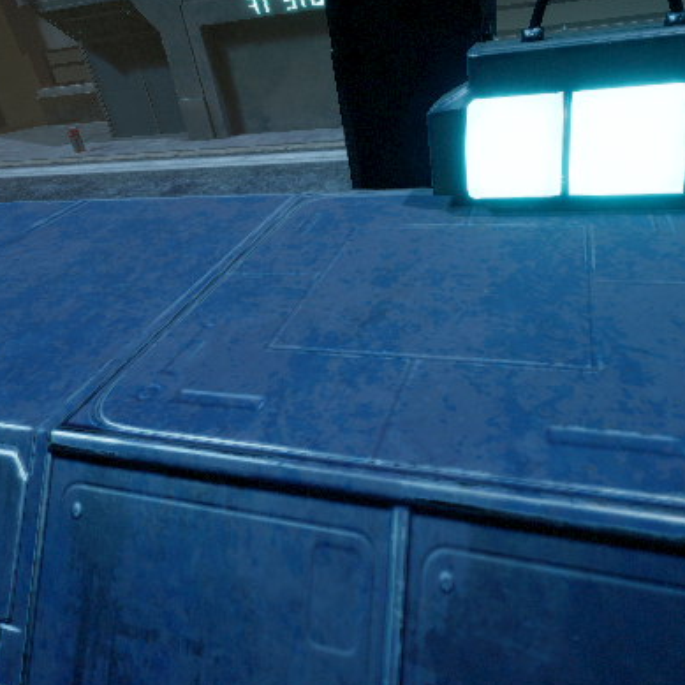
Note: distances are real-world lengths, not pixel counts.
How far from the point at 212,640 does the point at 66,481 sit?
0.38 m

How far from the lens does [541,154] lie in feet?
4.52

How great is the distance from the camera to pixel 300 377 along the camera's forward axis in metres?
1.06

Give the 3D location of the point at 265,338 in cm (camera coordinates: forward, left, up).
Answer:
(119, 16, 1)

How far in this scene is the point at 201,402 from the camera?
1051 mm

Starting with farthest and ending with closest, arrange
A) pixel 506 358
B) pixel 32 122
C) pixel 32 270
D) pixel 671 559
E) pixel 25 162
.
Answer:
pixel 32 122, pixel 25 162, pixel 32 270, pixel 506 358, pixel 671 559

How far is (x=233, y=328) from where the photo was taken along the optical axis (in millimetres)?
1252

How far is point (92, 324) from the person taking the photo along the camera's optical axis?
4.51ft

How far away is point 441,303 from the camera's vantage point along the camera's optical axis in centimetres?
119

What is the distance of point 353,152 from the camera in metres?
2.33

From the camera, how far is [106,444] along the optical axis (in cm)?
101

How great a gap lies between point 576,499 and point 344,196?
1.35m

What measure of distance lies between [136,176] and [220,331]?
10341mm

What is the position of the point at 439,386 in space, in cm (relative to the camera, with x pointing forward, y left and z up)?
(97, -17, -7)

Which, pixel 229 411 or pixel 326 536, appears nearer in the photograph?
pixel 326 536

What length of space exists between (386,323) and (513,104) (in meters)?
0.70

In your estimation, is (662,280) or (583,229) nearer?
(662,280)

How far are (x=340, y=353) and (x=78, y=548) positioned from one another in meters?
0.56

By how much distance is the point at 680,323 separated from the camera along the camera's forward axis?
998 mm

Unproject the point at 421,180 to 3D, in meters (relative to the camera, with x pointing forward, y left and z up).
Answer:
(2.31, -0.34, 0.69)

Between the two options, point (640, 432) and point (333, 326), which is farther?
point (333, 326)

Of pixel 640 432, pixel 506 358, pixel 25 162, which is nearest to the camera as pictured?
pixel 640 432

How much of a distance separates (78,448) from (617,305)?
1034mm
